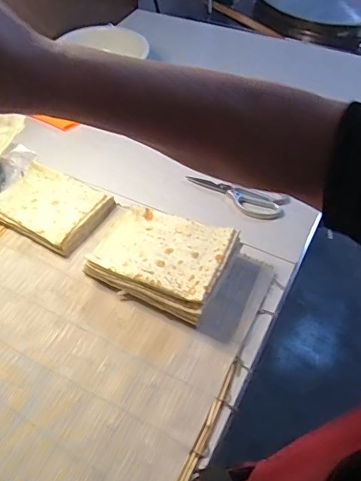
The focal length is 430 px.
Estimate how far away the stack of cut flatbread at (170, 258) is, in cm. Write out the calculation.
Endpoints: (103, 237), (214, 289)
Physical size ~ 21.5 cm
Apparent size = sqrt((214 - 103)**2 + (289 - 237)**2) = 123 px
Distance from the camera = focal length * physical size / apparent size = 430 * 21.5 / 123 = 75.2 cm
